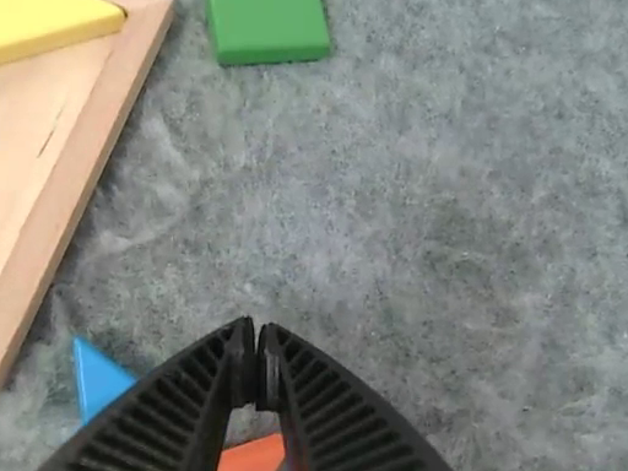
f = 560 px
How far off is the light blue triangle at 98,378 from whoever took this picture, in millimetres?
135
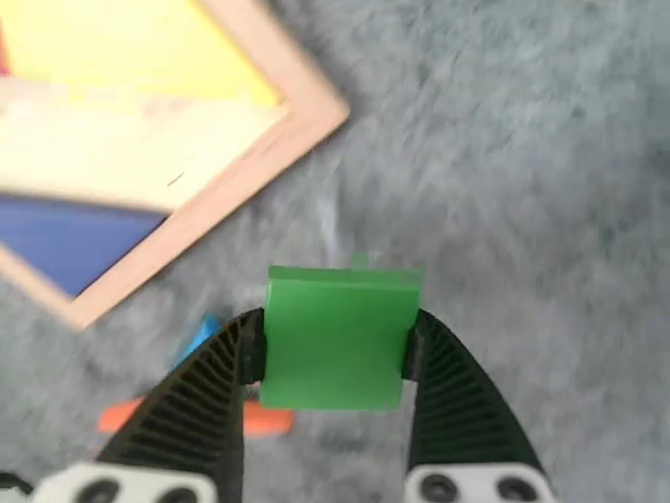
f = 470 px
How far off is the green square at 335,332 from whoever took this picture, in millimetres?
120
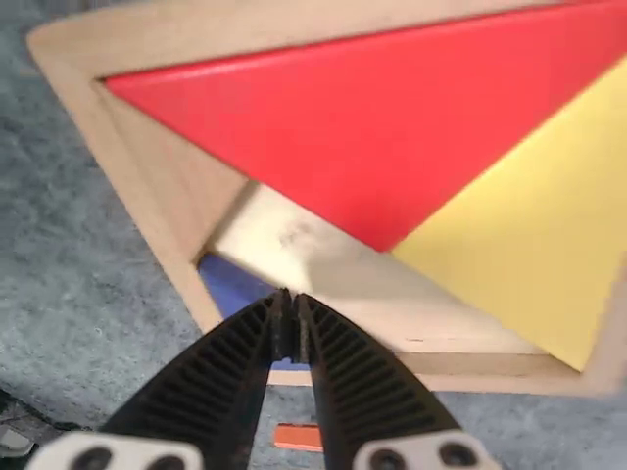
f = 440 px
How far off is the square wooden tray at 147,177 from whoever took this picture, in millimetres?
117
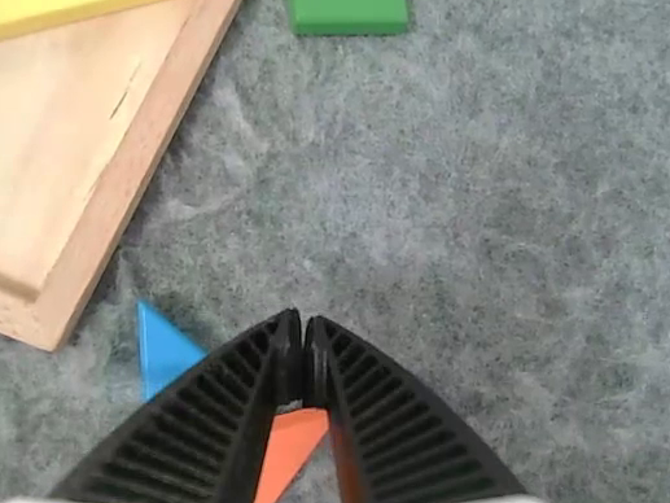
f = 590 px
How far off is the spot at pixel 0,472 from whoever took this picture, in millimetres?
152
